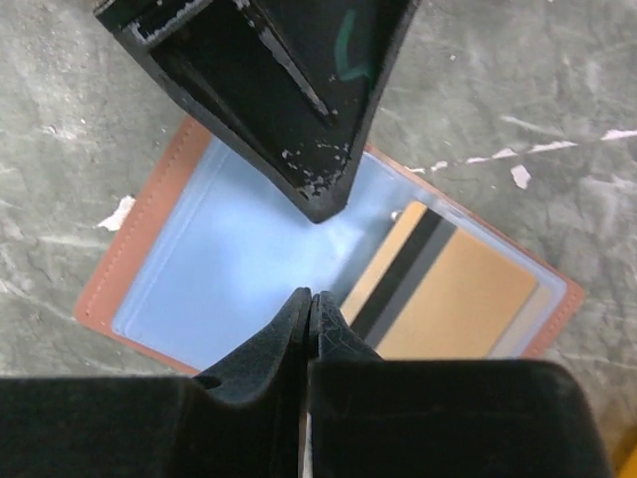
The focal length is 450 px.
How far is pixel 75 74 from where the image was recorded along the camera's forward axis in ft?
0.484

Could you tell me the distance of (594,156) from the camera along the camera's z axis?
16.4cm

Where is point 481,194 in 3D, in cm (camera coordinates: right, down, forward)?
(6.0, -1.6, 16.4)

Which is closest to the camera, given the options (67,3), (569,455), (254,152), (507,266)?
(569,455)

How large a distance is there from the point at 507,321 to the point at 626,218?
0.061 metres

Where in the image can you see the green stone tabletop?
(550, 64)

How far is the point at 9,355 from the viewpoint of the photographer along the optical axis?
0.543ft

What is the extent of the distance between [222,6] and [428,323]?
0.415 feet

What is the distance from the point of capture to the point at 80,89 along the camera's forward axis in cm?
14.9

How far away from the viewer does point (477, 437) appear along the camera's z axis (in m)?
0.030

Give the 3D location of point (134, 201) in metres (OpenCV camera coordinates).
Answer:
(-0.064, -0.013, 0.157)

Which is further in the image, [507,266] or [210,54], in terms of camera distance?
[507,266]

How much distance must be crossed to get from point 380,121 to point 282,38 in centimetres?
7.0

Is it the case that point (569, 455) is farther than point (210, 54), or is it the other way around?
point (210, 54)

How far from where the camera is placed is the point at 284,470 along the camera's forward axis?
0.208 feet

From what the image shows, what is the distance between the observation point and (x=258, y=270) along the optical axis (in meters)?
0.163

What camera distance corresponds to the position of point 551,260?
0.172m

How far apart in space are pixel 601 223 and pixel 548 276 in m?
0.029
